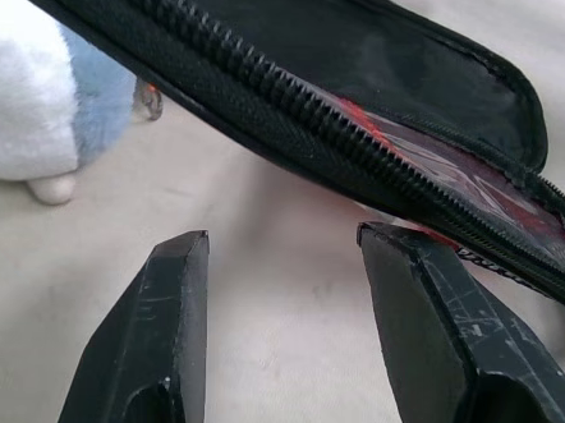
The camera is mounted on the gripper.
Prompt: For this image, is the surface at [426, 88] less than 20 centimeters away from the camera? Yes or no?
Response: No.

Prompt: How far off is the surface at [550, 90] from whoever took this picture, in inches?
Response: Approximately 13.0 inches.

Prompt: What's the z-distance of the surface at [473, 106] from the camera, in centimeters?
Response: Approximately 28.9 centimeters.

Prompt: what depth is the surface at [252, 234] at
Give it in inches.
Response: Approximately 7.4 inches.

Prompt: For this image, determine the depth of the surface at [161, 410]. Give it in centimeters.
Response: Approximately 6.0 centimeters.

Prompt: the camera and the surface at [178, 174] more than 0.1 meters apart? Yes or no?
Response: Yes.

